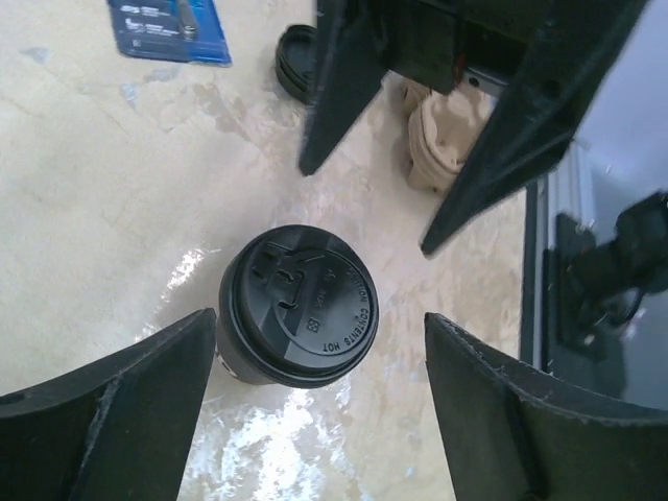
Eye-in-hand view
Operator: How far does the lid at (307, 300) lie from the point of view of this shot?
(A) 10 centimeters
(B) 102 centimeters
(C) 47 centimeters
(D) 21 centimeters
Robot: (D)
